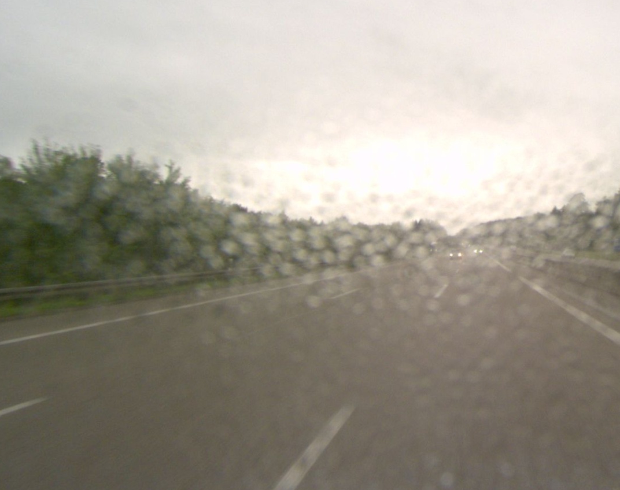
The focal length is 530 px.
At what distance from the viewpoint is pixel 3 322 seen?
16.1 m

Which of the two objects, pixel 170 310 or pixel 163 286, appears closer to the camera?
pixel 170 310

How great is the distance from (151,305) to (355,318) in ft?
29.2

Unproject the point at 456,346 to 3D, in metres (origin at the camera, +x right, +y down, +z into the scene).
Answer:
(2.52, 1.74, 8.61)

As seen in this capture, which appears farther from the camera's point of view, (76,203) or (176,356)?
(76,203)

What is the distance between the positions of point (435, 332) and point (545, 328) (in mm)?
2217

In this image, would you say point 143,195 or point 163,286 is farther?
point 143,195

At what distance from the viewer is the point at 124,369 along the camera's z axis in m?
8.99

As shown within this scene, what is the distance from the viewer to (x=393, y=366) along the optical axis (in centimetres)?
756

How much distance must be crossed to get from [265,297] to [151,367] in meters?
11.8

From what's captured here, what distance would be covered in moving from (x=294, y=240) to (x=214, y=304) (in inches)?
1381

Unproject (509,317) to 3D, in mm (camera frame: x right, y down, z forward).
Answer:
(4670, 1712, 11494)

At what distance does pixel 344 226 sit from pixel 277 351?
58742 mm

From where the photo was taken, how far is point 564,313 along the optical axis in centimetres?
1159

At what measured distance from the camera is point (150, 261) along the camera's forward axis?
32.5 metres

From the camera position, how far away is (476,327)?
1041 cm

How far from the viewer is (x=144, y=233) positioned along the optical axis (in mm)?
29634

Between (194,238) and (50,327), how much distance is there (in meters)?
18.2

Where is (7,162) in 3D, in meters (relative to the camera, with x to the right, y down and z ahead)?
(-9.79, -2.82, 22.39)

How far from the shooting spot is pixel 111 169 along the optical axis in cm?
3221

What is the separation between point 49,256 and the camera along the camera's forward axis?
2317 cm

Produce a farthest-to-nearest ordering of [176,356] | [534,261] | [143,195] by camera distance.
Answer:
1. [534,261]
2. [143,195]
3. [176,356]

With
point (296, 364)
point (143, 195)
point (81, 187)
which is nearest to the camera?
point (296, 364)
